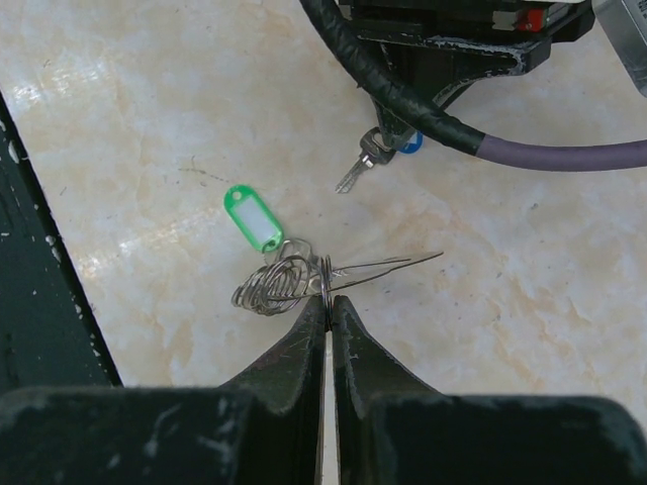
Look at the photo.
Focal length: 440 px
Looking at this photo, what's the depth of the spot at (x=312, y=311) (inches)? Roughly is fine.

I'd say 5 inches.

Looking at this photo, what's the depth of the spot at (x=461, y=389) (inches)? Roughly is fine.

I'd say 12 inches.

Looking at this photo, what's the depth of the spot at (x=202, y=129) (inches)? Roughly is fine.

I'd say 11 inches.

Looking at this photo, what's the depth of the spot at (x=541, y=260) (inches)? Roughly is fine.

I'd say 12 inches.

Looking at this photo, what's the depth of the spot at (x=143, y=53) (inches)? Roughly is fine.

I'd say 11 inches.

Looking at this photo, what's the depth of the spot at (x=88, y=190) (inches)? Roughly is fine.

I'd say 11 inches.

